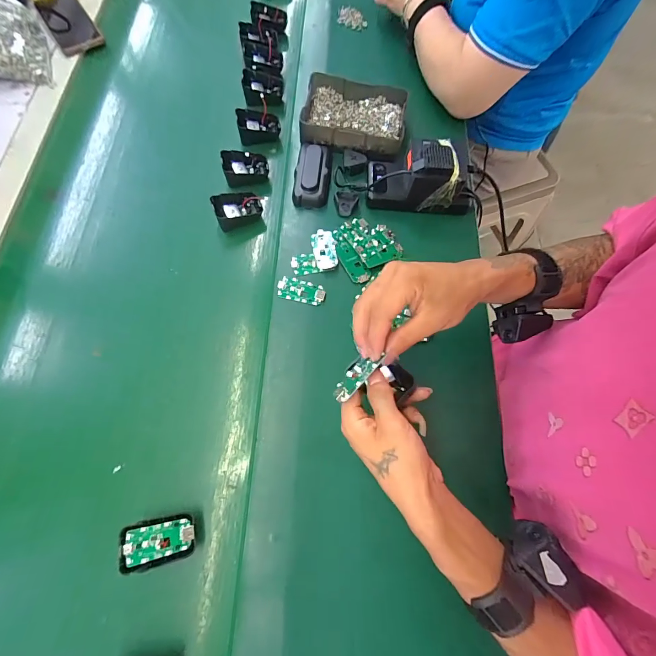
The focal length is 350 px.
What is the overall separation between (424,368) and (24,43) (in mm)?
843

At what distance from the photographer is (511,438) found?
15.23 inches

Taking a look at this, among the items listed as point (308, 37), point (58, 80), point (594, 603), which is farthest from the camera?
point (308, 37)

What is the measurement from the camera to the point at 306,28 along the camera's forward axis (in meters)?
0.68

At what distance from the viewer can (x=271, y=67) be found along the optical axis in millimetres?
604

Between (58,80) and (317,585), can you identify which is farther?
(58,80)

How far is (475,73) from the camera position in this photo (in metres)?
0.54

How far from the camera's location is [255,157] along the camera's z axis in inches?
20.91

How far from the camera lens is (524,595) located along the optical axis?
267 mm

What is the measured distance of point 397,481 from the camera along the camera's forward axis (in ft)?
0.92

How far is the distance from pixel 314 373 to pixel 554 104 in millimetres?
669

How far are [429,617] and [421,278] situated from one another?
34.9 cm

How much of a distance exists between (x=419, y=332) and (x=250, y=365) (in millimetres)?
230

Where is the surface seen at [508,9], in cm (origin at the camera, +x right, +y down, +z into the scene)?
(24.5, -43.3, 47.0)

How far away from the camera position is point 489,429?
0.42 meters

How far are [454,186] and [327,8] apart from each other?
52.0cm

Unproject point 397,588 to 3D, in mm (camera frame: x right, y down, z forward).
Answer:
(74, 278, 367)

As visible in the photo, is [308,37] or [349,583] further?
[308,37]

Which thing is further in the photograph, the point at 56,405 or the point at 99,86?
the point at 99,86

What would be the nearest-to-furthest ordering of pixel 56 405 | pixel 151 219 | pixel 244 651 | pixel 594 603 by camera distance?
pixel 594 603, pixel 244 651, pixel 56 405, pixel 151 219

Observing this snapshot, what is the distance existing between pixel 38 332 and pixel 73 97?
46.7cm

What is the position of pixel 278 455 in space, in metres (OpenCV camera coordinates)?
(-0.058, 0.150, 0.405)

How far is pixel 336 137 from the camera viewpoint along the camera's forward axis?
0.53m
